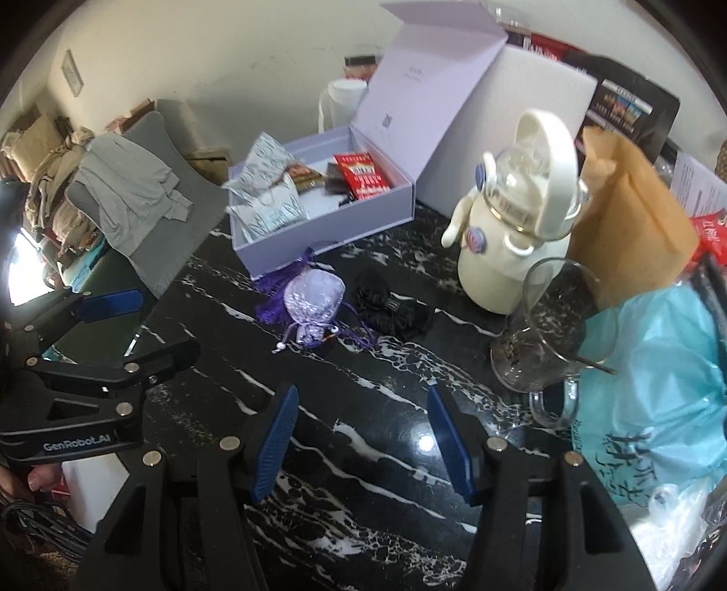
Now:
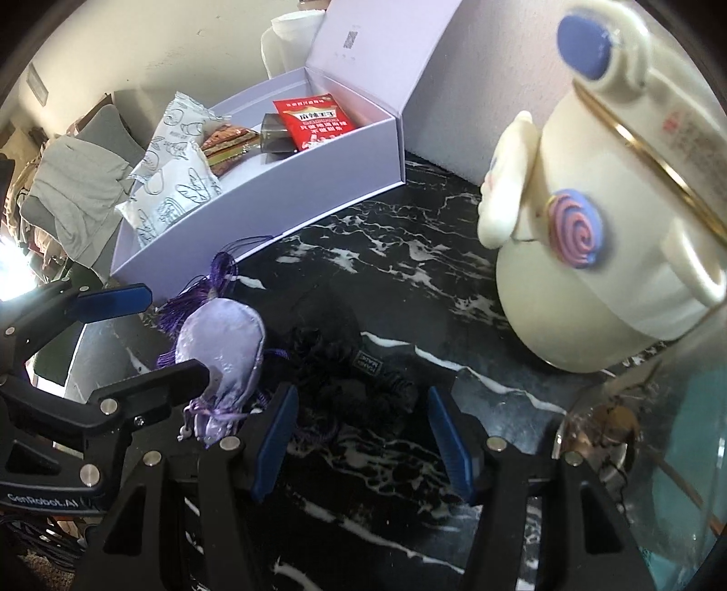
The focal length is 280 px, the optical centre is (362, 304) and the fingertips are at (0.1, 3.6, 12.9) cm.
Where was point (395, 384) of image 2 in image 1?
[405, 313]
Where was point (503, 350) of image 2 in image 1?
[461, 304]
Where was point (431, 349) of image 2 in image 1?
[425, 302]
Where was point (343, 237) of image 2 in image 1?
[379, 246]
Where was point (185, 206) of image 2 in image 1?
[288, 216]
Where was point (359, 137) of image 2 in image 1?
[393, 193]
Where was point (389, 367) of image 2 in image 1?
[403, 306]
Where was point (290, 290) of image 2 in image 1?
[350, 272]
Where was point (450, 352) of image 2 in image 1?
[435, 304]
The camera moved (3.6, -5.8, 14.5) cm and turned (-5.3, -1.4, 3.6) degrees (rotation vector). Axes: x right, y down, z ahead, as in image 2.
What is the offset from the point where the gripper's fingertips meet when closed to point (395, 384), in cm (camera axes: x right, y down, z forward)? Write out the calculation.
Same point in image 1: (405, 313)
Lens distortion: small
Without the rotation = (405, 313) rotated by (5.3, 1.4, -3.6) degrees = (412, 284)
Shift in y = 284 - 384 = -100 px
Pixels from centre = 284 - 304 = -20 px
Depth = (focal length * move down - pixels from centre * move ahead) / shift = (280 * (-5.8) - (-20) * 14.5) / (-100) = (-1624 - (-290)) / (-100) = -1334 / (-100) = 13.3 cm
Right of the camera = (x - centre x) * depth / focal length = (395 - 362) * 13.3 / 280 = 1.6 cm
Down from the camera = (y - centre y) * depth / focal length = (384 - 304) * 13.3 / 280 = 3.8 cm
From the fingertips = (right, down, depth) - fingertips = (1.6, 3.8, 13.3) - (0.1, 3.6, 12.9) = (1.5, 0.2, 0.4) cm
Between the fingers? yes
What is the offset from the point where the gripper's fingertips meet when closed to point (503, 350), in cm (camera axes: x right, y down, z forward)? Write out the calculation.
Same point in image 1: (461, 304)
Lens distortion: large, but it has little effect on this depth
Without the rotation = (461, 304) rotated by (5.3, 1.4, -3.6) degrees = (468, 271)
Shift in y = 271 - 350 = -79 px
Pixels from centre = 271 - 304 = -33 px
Depth = (focal length * move down - pixels from centre * move ahead) / shift = (280 * (-5.8) - (-33) * 14.5) / (-79) = (-1624 - (-478.5)) / (-79) = -1145.5 / (-79) = 14.5 cm
Right of the camera ≈ 8.2 cm
Down from the camera ≈ 2.6 cm
From the fingertips = (right, down, depth) - fingertips = (8.2, 2.6, 14.5) - (0.1, 3.6, 12.9) = (8.1, -1.0, 1.6) cm
Between the fingers? no
